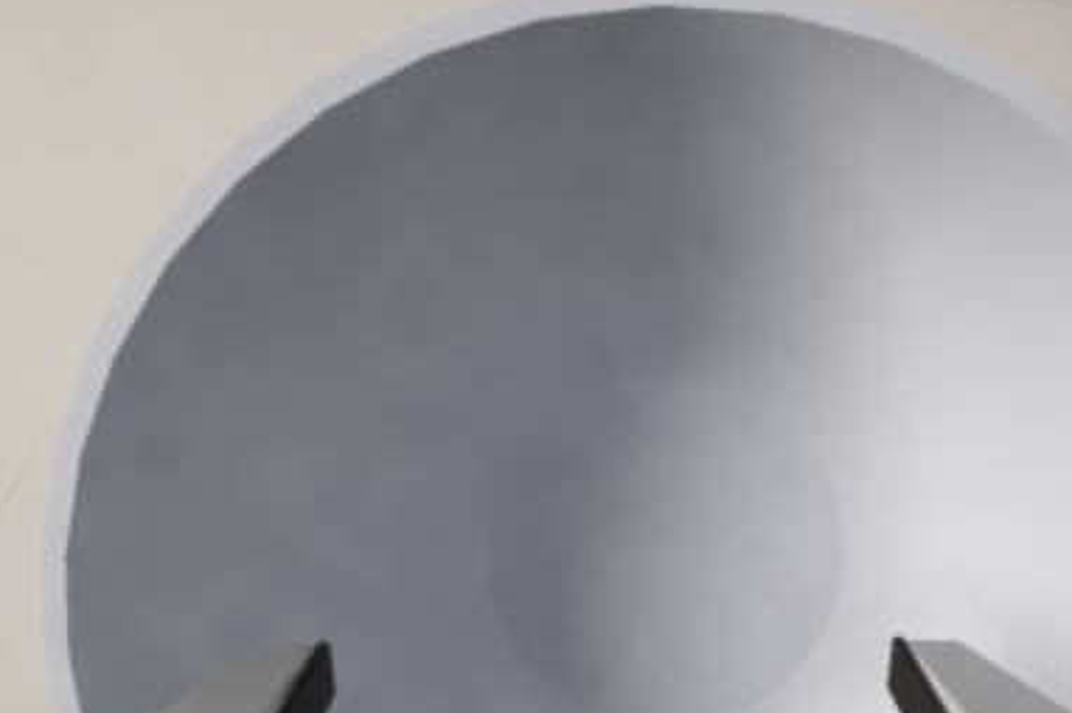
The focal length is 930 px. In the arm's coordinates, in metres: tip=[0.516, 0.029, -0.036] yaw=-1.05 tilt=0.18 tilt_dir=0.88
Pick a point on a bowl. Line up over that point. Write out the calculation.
Bowl: pixel (672, 492)
Going straight down, the gripper lands at: (632, 548)
Offset right in the picture ≈ 0.007 m
Offset up in the picture ≈ 0.010 m
Picture right, in the arm's axes = (cos(yaw), sin(yaw)) = (cos(-1.05), sin(-1.05)) = (0.498, -0.867)
Picture up, in the arm's axes = (-sin(yaw), cos(yaw)) = (0.867, 0.498)
Move = offset right × picture right + offset up × picture up = 0.007 × (0.498, -0.867) + 0.010 × (0.867, 0.498) = (0.012, -0.001) m
Goal = tip + move = (0.516, 0.029) + (0.012, -0.001) = (0.528, 0.028) m
Distance to move = √(0.012² + (-0.001)²) = 0.012 m
Lined up to begin with (within 0.02 m)? 0.012 < 0.02, so yes
